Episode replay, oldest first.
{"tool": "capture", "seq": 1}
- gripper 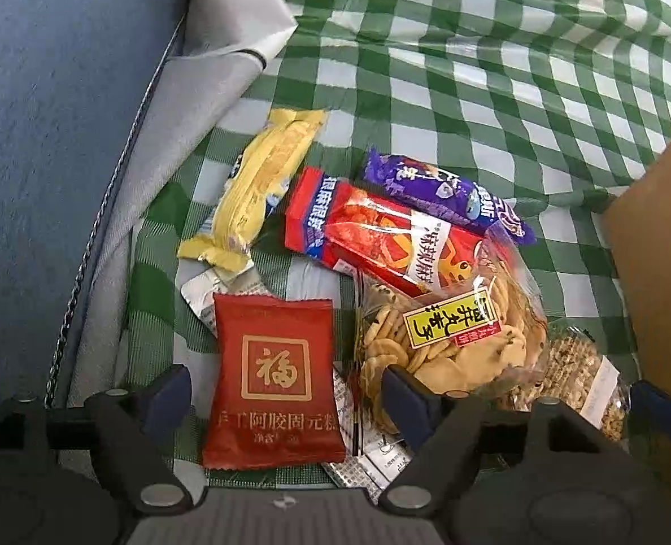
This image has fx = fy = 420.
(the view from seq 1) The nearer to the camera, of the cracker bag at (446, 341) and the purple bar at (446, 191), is the cracker bag.
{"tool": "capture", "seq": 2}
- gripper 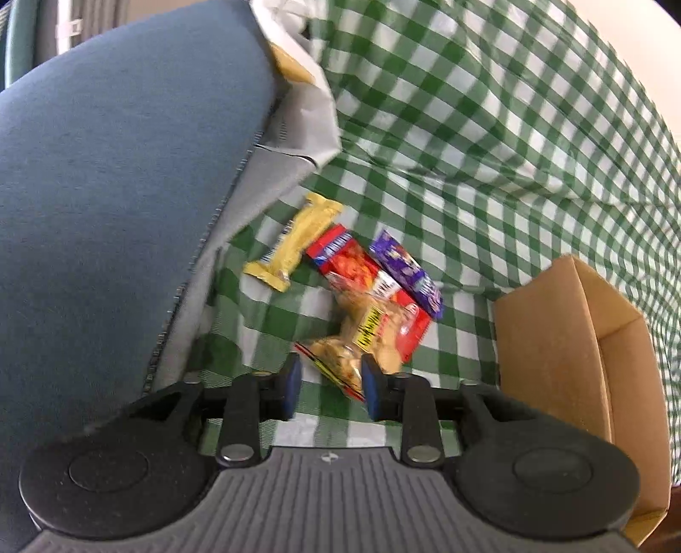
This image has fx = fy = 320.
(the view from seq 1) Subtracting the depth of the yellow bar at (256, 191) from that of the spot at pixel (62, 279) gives -0.07 metres.
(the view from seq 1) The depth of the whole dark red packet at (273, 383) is 0.16 metres.
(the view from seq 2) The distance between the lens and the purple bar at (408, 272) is 0.30 metres.
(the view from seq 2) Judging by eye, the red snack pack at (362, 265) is 0.31 metres from the camera.
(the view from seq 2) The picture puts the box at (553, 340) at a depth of 0.26 metres.
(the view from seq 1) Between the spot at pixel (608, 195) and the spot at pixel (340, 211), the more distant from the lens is the spot at pixel (608, 195).
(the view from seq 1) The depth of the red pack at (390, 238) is 0.22 metres.
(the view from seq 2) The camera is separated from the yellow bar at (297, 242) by 0.29 metres.
